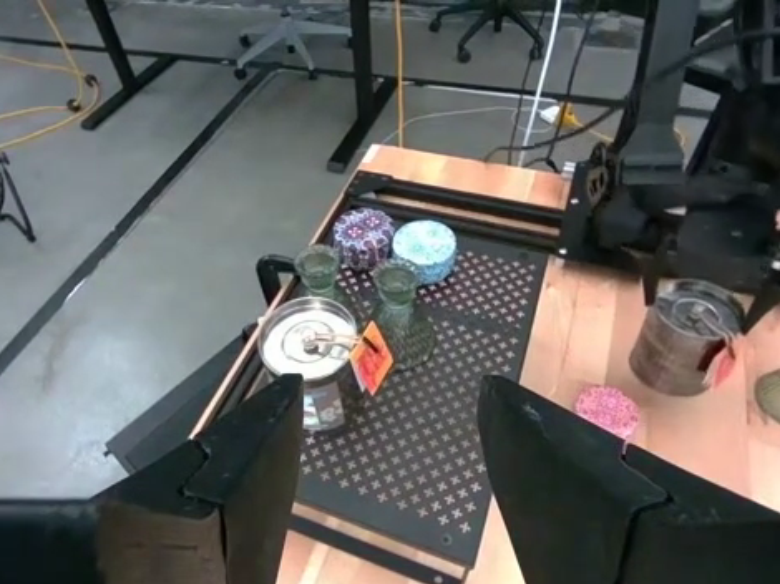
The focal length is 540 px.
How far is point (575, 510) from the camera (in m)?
0.070
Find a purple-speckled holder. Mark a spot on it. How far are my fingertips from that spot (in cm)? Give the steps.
Where the fingertips would meet: pixel (389, 398), depth ≈ 11.0 cm
Purple-speckled holder: pixel (362, 229), depth ≈ 54.6 cm
Forward = object depth - fingertip depth = 54.6 - 11.0 = 43.6 cm
Right of the fingertips ≈ 1.3 cm
Down from the fingertips ≈ -9.4 cm
Distance = √(forward² + right² + down²) = √(43.6² + 1.3² + (-9.4)²) = 44.6 cm
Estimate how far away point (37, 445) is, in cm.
154.7
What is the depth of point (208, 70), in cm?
297.5
